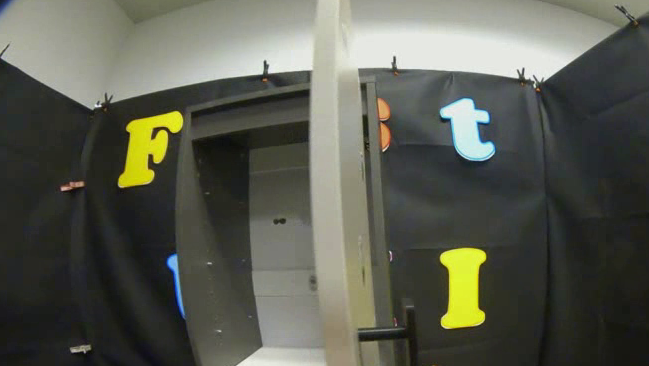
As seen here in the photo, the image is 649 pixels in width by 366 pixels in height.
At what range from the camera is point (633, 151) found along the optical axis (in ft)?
1.937

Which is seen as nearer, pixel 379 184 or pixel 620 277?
pixel 379 184

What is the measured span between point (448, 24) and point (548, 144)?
0.720m

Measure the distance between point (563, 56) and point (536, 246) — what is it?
1.041 metres

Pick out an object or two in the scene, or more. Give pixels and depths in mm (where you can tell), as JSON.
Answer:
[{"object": "shoe cabinet door", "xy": [338, 188]}, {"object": "grey shoe cabinet", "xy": [213, 258], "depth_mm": 615}]

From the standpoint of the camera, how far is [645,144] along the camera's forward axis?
0.545m

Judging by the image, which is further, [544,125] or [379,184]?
[544,125]

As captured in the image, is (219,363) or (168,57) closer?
(219,363)

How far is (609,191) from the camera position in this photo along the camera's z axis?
0.682m

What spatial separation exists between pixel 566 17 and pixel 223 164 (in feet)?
6.099

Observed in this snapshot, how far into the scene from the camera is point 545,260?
895mm

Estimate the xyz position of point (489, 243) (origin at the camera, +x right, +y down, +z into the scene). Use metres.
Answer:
(0.525, 0.214, 0.932)

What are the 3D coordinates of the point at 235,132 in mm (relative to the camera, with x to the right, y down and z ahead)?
(-165, -108, 580)

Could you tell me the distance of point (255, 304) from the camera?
73.3 centimetres

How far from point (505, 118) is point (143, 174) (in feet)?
4.234

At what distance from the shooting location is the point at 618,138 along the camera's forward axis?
2.125 ft

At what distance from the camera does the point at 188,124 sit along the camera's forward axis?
0.592 meters

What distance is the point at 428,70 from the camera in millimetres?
1113
